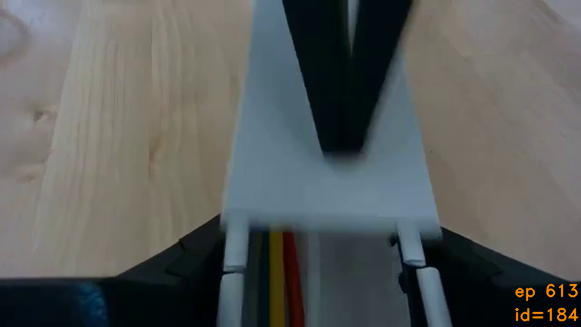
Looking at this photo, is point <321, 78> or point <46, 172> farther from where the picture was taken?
point <46, 172>

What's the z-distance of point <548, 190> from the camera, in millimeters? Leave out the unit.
121

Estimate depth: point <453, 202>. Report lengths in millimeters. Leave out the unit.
118

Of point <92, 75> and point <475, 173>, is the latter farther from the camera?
Nope.

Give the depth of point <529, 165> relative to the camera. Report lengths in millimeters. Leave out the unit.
128

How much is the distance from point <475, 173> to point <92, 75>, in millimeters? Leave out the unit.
193

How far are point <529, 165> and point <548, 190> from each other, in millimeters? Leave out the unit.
13

